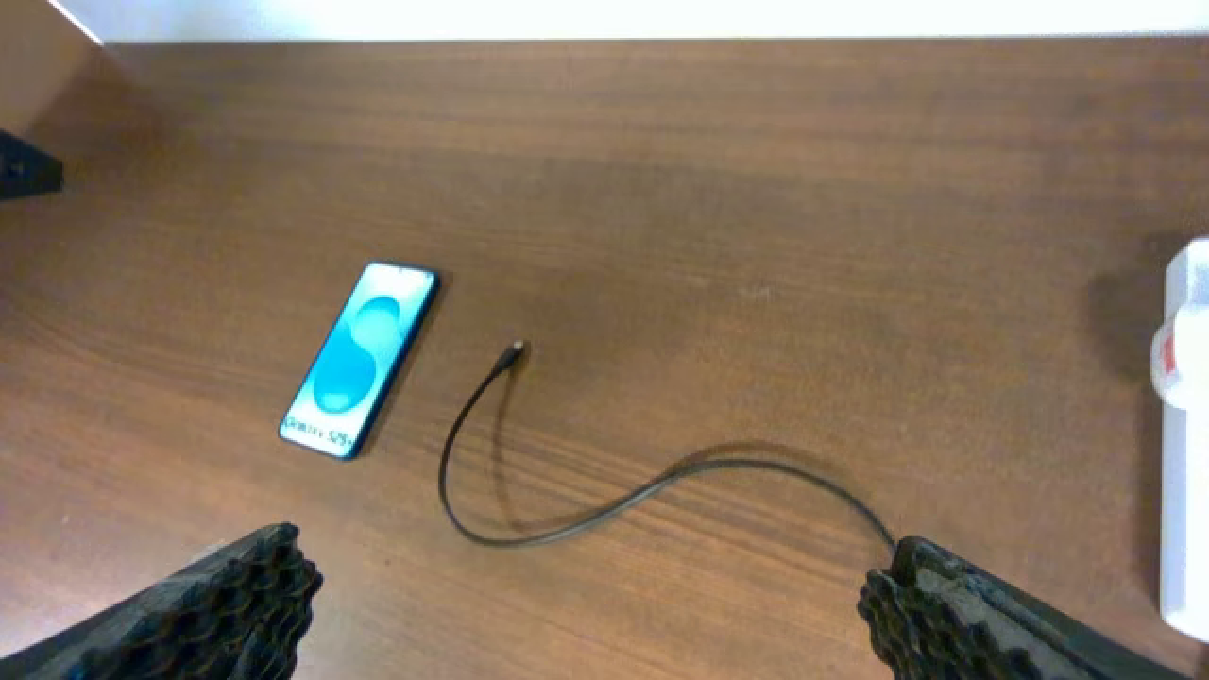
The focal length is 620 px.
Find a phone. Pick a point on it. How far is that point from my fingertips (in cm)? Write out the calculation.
Where the fingertips would meet: pixel (597, 563), depth ≈ 9.5 cm
Phone: pixel (346, 386), depth ≈ 46.2 cm
Ahead = object depth − fingertip depth = 46.2 − 9.5 = 36.7 cm
Right of the fingertips ≈ -19.0 cm
Down from the fingertips ≈ 0.1 cm
Straight-line distance = √(ahead² + right² + down²) = √(36.7² + (-19.0)² + 0.1²) = 41.3 cm
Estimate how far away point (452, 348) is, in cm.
46.3
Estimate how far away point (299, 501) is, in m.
0.437
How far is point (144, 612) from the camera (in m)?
0.065
